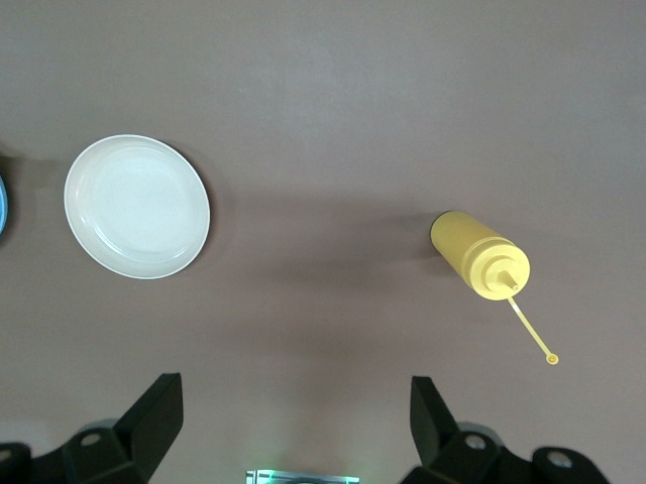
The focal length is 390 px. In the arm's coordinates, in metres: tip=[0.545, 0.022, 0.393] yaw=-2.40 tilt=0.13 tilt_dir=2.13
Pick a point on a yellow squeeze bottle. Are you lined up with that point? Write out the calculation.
Yellow squeeze bottle: pixel (492, 266)
Where the gripper would land: (321, 217)
Error right in the image ~ 0.172 m
Error up in the image ~ -0.019 m
Image right, in the arm's axes = (cos(yaw), sin(yaw)) = (cos(-2.40), sin(-2.40)) = (-0.737, -0.675)
Image up, in the arm's axes = (-sin(yaw), cos(yaw)) = (0.675, -0.737)
Move = error right * image right + error up * image up = 0.172 * (-0.737, -0.675) + (-0.019) * (0.675, -0.737) = (-0.140, -0.102) m
Target = tip + move = (0.545, 0.022) + (-0.140, -0.102) = (0.405, -0.080) m
Distance to move = sqrt((-0.140)**2 + (-0.102)**2) = 0.173 m
Lined up (within 0.02 m)? 0.173 >= 0.02, so no
